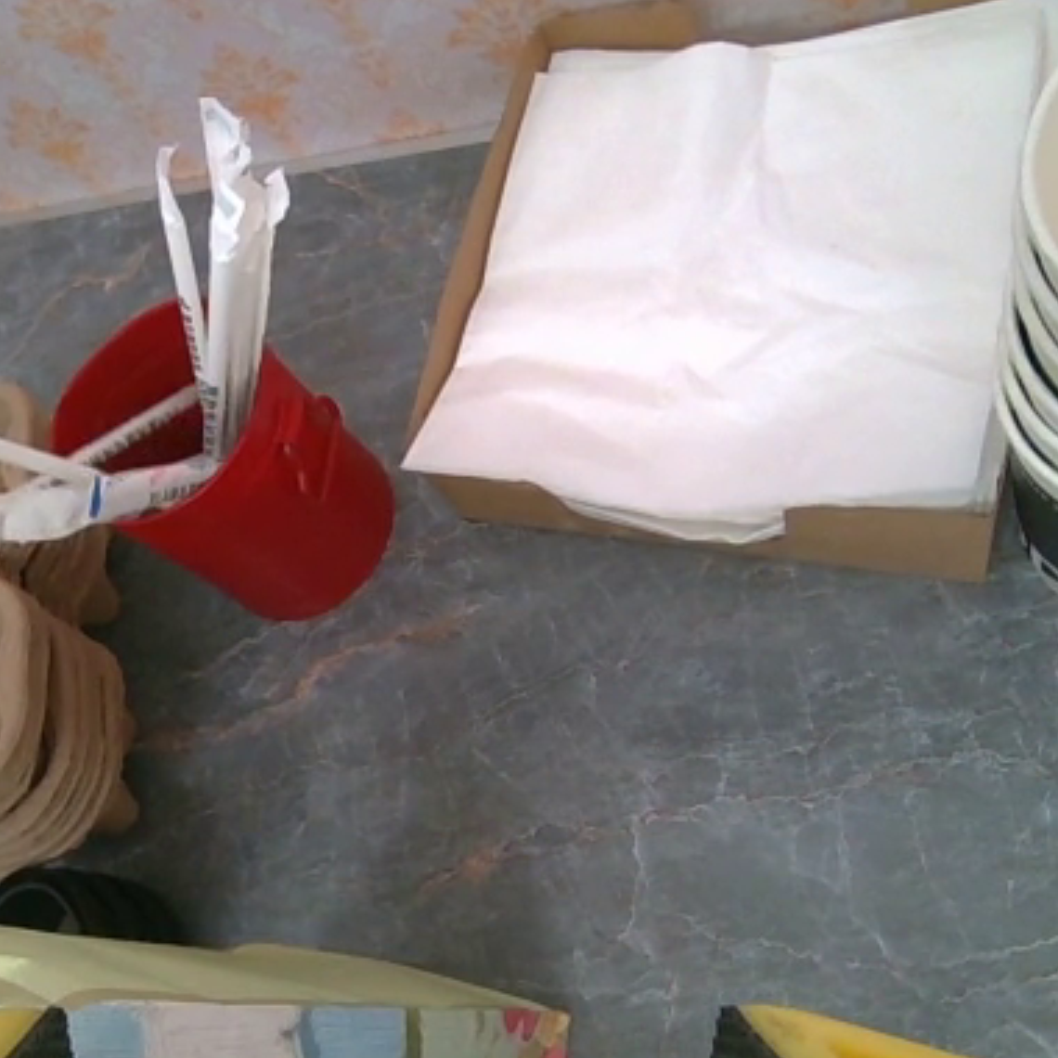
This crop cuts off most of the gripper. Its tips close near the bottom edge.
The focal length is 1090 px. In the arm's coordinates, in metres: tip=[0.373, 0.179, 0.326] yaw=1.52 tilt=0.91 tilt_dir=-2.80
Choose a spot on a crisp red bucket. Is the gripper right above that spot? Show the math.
Crisp red bucket: pixel (290, 527)
Going straight down, the gripper lands at: (807, 1055)
Gap right in the image ≈ -0.158 m
Gap up in the image ≈ 0.194 m
Image right, in the arm's axes = (cos(yaw), sin(yaw)) = (cos(1.52), sin(1.52)) = (0.051, 0.999)
Image up, in the arm's axes = (-sin(yaw), cos(yaw)) = (-0.999, 0.051)
Move = gap right · image right + gap up · image up = -0.158 · (0.051, 0.999) + 0.194 · (-0.999, 0.051) = (-0.202, -0.148) m
Goal = tip + move = (0.373, 0.179) + (-0.202, -0.148) = (0.171, 0.031) m
Length of the move = √((-0.202)² + (-0.148)²) = 0.250 m
Lined up (within 0.02 m)? 0.250 ≥ 0.02, so no
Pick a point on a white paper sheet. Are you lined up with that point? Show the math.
White paper sheet: pixel (736, 321)
Going straight down, the gripper lands at: (807, 1055)
Gap right in the image ≈ 0.013 m (as if seen from straight overhead; perspective puts the point's pixel left of the landing spot)
Gap up in the image ≈ 0.251 m
Image right, in the arm's axes = (cos(yaw), sin(yaw)) = (cos(1.52), sin(1.52)) = (0.051, 0.999)
Image up, in the arm's axes = (-sin(yaw), cos(yaw)) = (-0.999, 0.051)
Move = gap right · image right + gap up · image up = 0.013 · (0.051, 0.999) + 0.251 · (-0.999, 0.051) = (-0.250, 0.026) m
Goal = tip + move = (0.373, 0.179) + (-0.250, 0.026) = (0.123, 0.205) m
Length of the move = √((-0.250)² + 0.026²) = 0.251 m
Lined up (within 0.02 m)? 0.251 ≥ 0.02, so no
